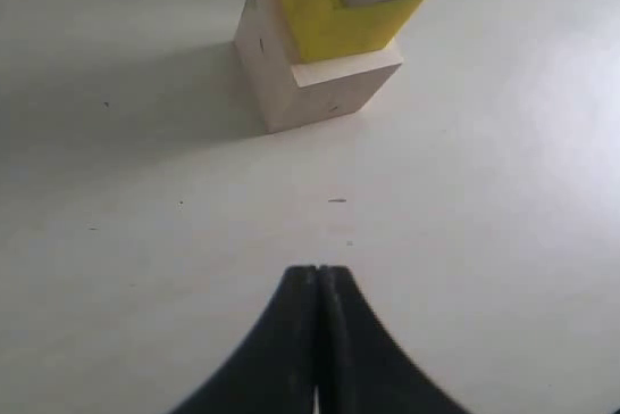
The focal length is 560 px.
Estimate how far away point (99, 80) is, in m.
0.386
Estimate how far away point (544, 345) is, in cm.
41.7
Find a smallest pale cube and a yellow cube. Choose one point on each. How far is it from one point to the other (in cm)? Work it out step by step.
Smallest pale cube: pixel (300, 93), depth: about 35.1 cm
Yellow cube: pixel (331, 30), depth: about 31.4 cm
Gap across the image: about 3.6 cm
Depth gap = 35.1 - 31.4 = 3.7 cm
Total distance = sqrt(gap across the image^2 + depth gap^2) = sqrt(3.6^2 + 3.7^2) = 5.2 cm
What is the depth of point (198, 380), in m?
0.339
